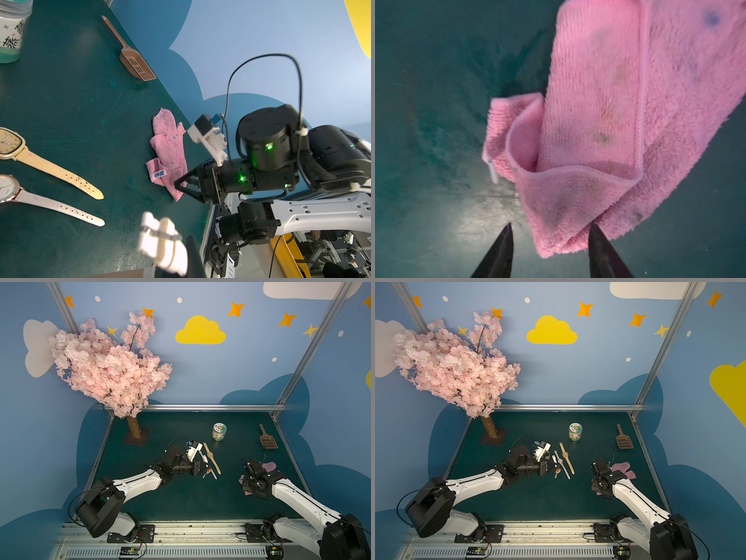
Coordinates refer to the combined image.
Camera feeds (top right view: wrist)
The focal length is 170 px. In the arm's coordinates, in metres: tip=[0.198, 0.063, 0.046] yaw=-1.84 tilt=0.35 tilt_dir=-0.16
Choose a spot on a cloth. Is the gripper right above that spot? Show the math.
Cloth: at (607, 115)
Where the gripper would land: (548, 228)
Gap right in the picture ≈ 0.035 m
Gap up in the picture ≈ 0.062 m
Picture right, in the arm's axes = (cos(yaw), sin(yaw)) = (cos(-1.84), sin(-1.84)) = (-0.266, -0.964)
Picture up, in the arm's axes = (-sin(yaw), cos(yaw)) = (0.964, -0.266)
Move = gap right · picture right + gap up · picture up = 0.035 · (-0.266, -0.964) + 0.062 · (0.964, -0.266) = (0.050, -0.050) m
Target = tip + move = (0.198, 0.063) + (0.050, -0.050) = (0.248, 0.013) m
Distance to move = √(0.050² + (-0.050)²) = 0.071 m
Lined up (within 0.02 m)? 0.071 ≥ 0.02, so no
